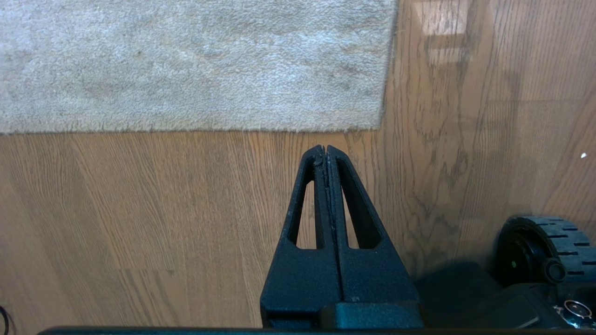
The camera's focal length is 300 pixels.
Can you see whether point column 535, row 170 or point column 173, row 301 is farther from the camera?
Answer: point column 173, row 301
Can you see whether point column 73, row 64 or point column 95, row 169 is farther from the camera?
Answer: point column 95, row 169
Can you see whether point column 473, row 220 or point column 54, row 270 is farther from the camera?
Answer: point column 54, row 270
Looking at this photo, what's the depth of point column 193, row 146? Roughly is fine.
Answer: about 48 cm
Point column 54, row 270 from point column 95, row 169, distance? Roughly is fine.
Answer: about 29 cm
